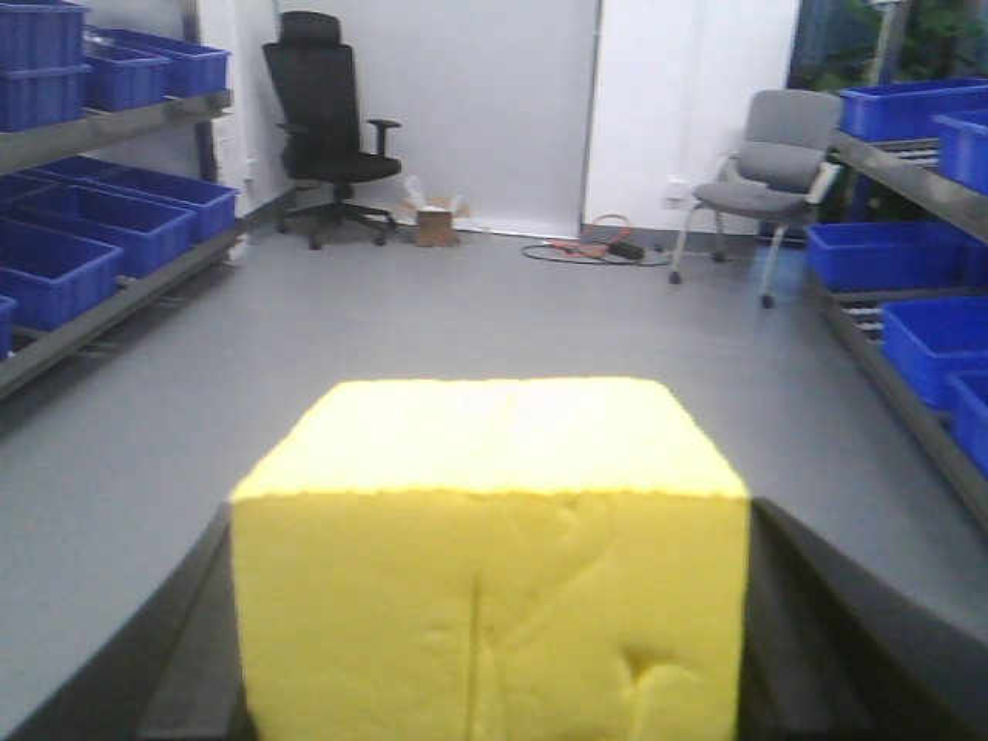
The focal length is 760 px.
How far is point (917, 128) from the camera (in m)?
2.52
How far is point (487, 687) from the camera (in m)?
0.08
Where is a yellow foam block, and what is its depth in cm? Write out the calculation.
Position in the image: (491, 570)
Endpoints: (232, 558), (747, 558)
Size in the image = 747 - 232 = 515 px
Real size ~ 5.2 cm
Distance from the camera = focal length * real size / size in the image = 760 * 5.2 / 515 = 7.7 cm
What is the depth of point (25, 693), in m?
1.26
